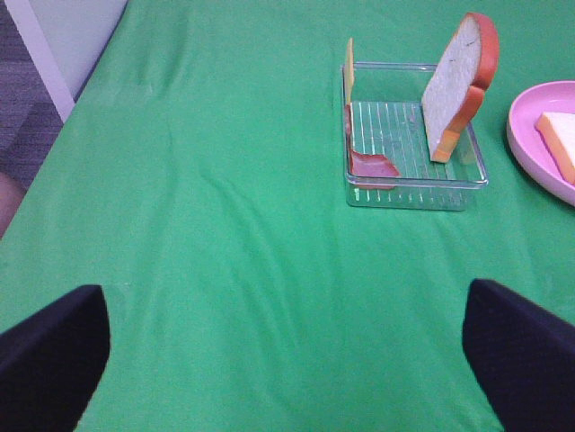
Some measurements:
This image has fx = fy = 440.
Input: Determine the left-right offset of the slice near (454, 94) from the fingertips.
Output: Something like 0.179 m to the right.
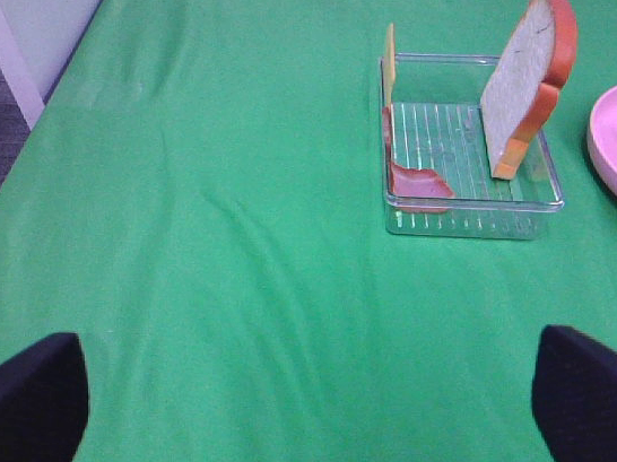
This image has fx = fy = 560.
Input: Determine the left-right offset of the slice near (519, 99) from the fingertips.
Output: Something like 0.177 m to the right.
